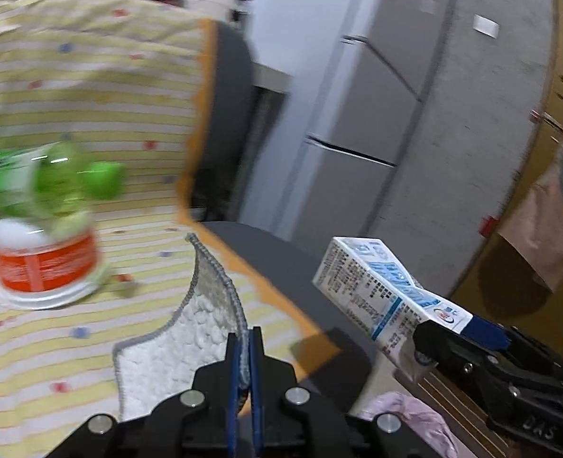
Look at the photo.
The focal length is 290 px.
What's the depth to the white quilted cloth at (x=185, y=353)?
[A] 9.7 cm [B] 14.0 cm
B
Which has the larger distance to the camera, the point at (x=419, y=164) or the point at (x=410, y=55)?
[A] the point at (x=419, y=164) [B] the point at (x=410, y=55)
A
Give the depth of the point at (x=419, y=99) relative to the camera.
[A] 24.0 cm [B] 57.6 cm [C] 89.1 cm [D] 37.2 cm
C
